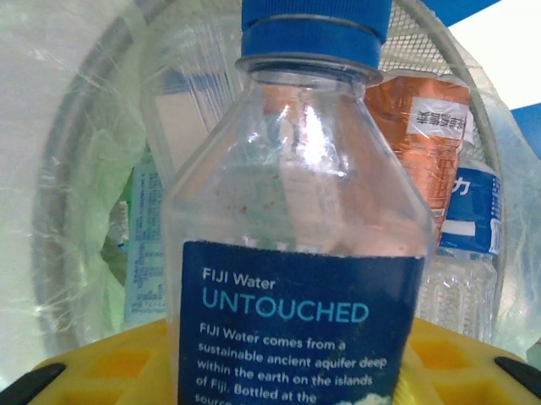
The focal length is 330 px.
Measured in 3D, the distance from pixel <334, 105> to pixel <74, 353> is 7.2 cm.
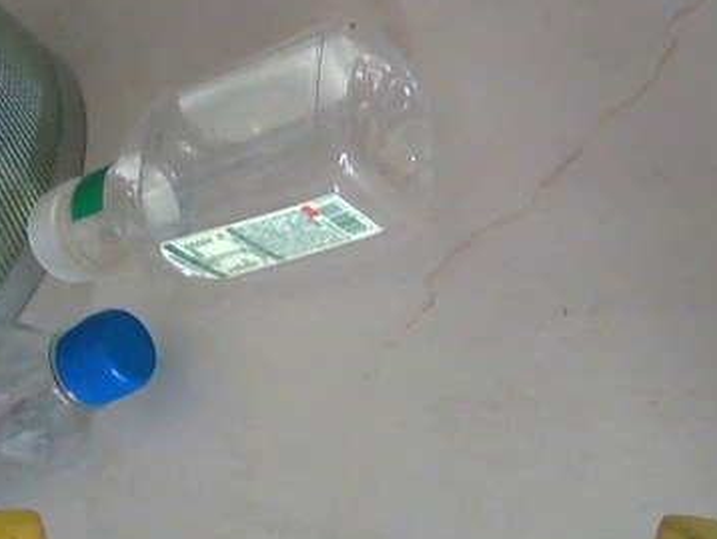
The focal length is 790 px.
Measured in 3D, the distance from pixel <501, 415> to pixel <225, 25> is 22.5 cm.
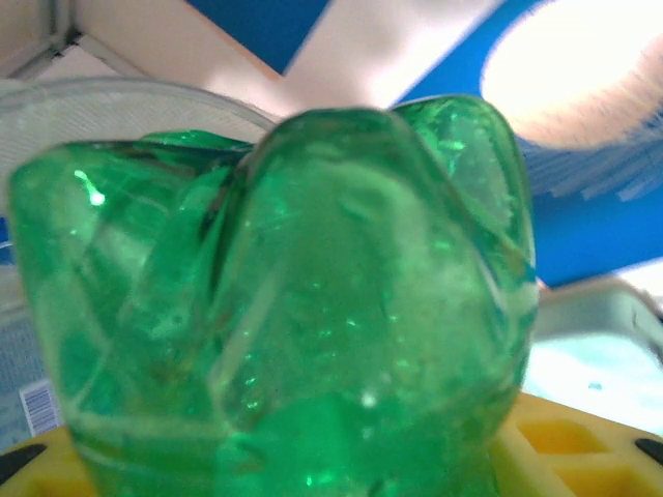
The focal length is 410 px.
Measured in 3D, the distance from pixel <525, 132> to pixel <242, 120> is 34.7 cm.
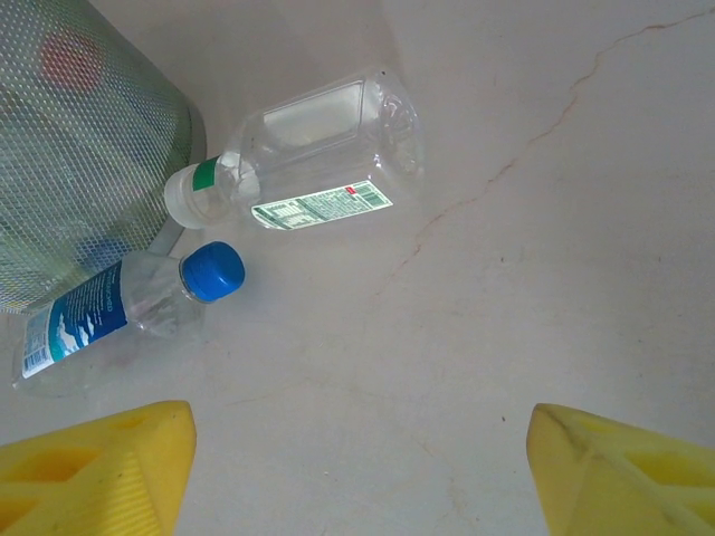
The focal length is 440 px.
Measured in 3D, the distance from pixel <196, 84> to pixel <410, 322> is 28.4 cm.
